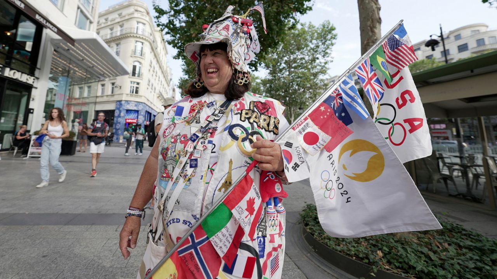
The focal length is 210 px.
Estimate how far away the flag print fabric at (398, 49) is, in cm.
153.0
